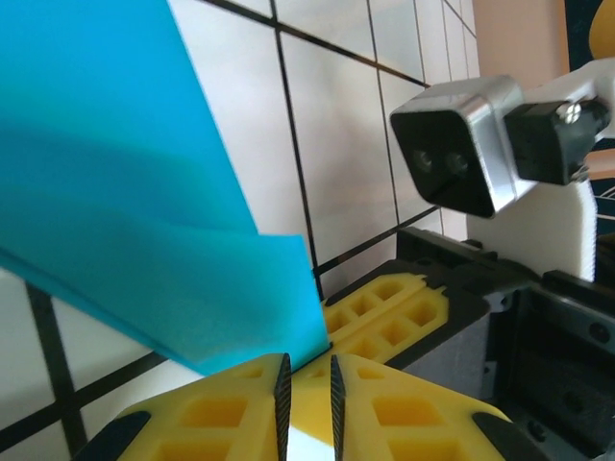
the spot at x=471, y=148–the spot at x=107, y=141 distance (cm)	10.1
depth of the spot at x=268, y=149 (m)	0.139
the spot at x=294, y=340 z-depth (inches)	4.7
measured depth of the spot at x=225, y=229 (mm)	117
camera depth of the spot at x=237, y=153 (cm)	12.6
